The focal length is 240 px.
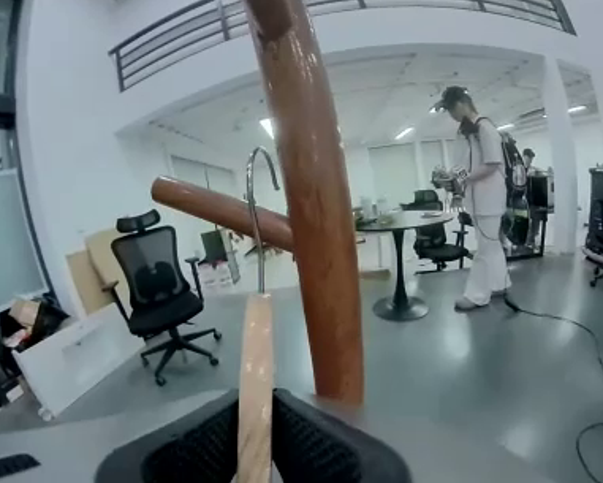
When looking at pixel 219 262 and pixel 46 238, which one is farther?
pixel 219 262

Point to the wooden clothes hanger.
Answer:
(254, 339)

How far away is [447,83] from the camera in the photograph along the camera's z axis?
347.0 centimetres

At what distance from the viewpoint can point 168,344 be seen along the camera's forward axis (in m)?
1.64

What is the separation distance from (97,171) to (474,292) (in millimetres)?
4067

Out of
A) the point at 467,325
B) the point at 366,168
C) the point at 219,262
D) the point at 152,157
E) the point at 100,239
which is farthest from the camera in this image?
the point at 366,168

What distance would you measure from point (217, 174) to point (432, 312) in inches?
238.88

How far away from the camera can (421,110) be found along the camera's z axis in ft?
16.14

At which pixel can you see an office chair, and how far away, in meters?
[152, 285], 1.714 meters

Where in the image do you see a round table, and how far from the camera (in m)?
[401, 270], 1.914 m

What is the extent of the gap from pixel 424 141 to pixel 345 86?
5.53m

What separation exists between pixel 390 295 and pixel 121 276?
287.5 centimetres

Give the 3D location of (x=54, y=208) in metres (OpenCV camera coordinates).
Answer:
(-2.379, -0.418, 1.626)

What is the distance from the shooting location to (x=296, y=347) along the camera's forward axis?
1.82m

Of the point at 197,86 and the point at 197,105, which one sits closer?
the point at 197,86

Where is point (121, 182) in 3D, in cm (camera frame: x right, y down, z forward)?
(-236.2, -86.0, 264.8)

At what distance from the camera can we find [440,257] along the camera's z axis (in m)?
2.83

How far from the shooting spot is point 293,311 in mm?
2589

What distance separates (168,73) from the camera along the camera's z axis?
240.9 cm

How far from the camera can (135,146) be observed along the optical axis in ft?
9.85
